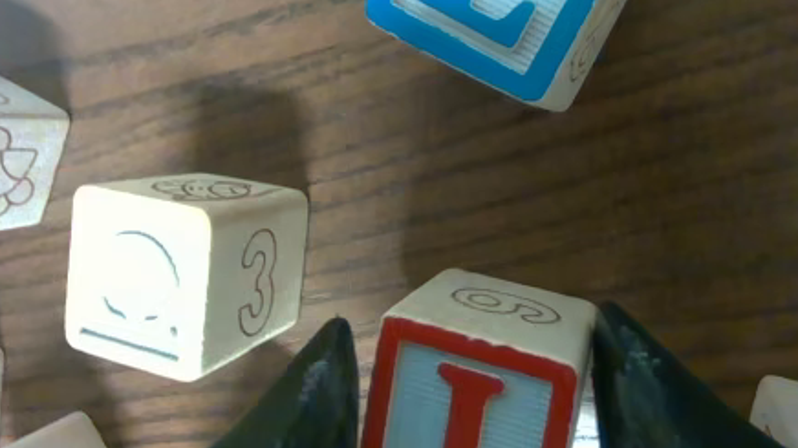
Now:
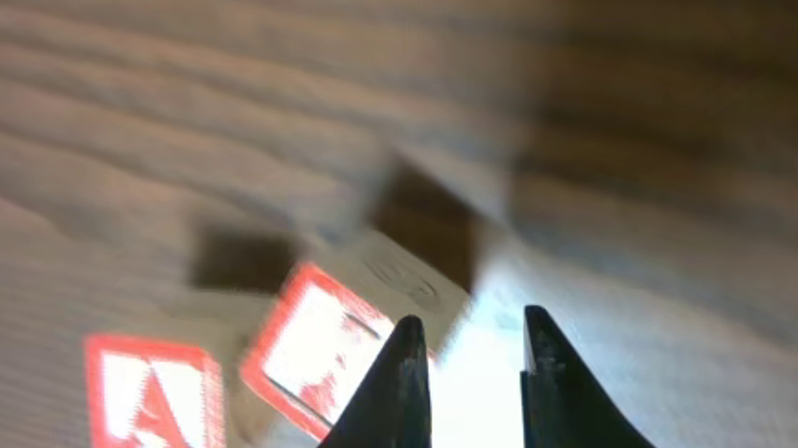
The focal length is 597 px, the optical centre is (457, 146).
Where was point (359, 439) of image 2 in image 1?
on the gripper
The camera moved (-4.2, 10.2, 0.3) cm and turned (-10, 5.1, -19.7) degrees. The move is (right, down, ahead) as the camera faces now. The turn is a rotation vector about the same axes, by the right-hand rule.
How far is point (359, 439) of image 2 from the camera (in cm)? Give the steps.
Same point in image 1: it moves with the camera, so can't triangulate
Estimated depth ≈ 6.1 cm
